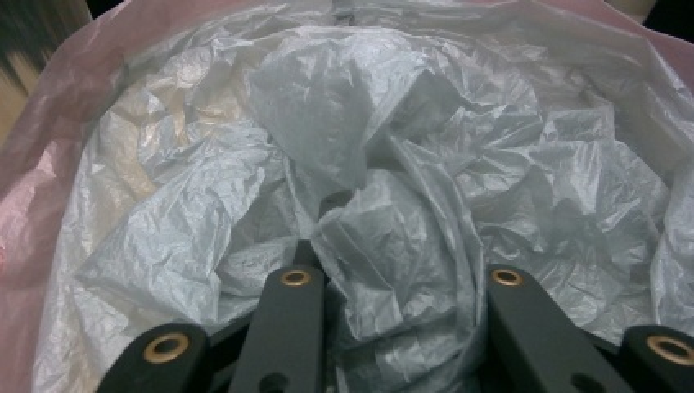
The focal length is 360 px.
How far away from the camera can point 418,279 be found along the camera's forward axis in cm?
7.7

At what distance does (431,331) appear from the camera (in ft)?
0.244
